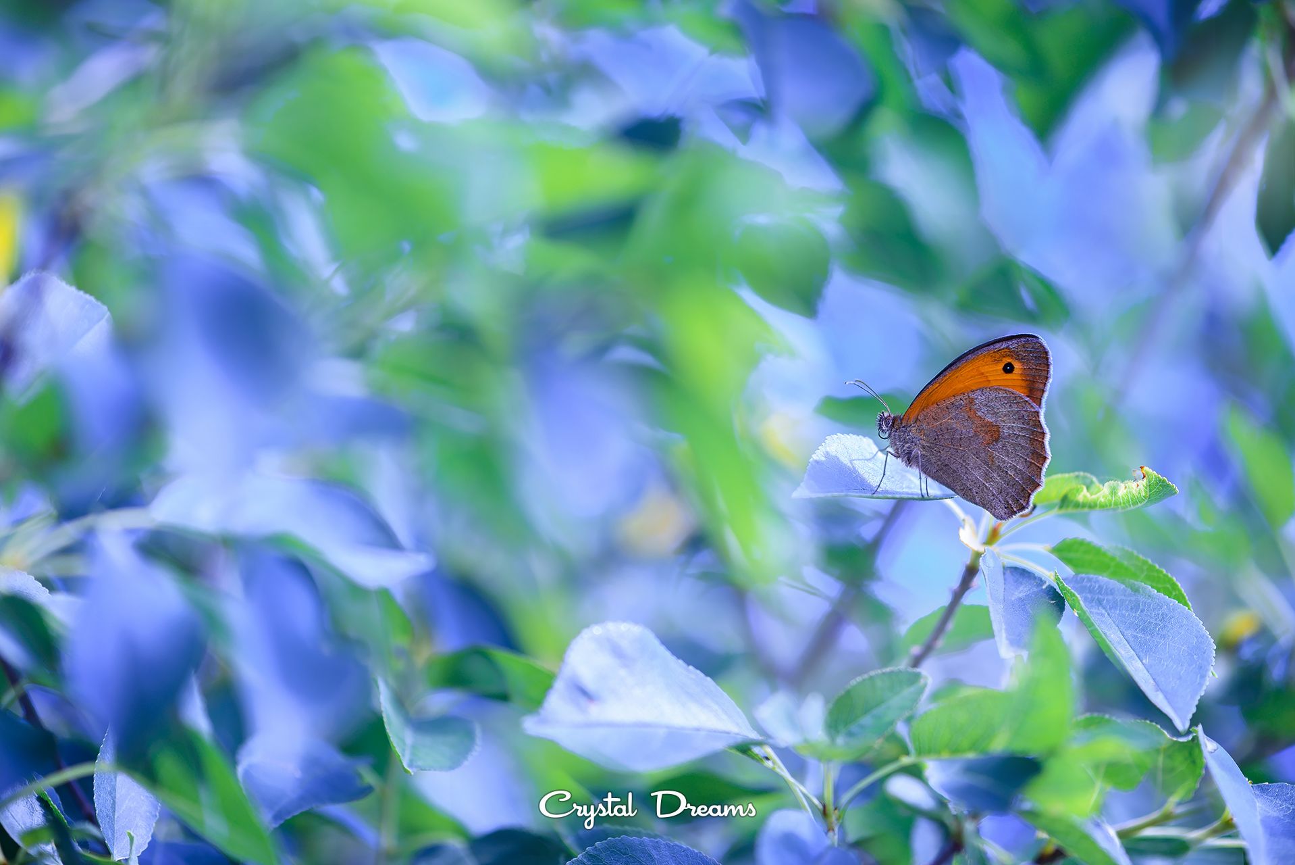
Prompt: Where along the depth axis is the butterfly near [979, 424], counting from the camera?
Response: 14.7 centimeters.

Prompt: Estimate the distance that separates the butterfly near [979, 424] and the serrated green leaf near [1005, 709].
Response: 4.2 centimeters.

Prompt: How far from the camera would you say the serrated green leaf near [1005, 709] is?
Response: 12.2 centimeters.

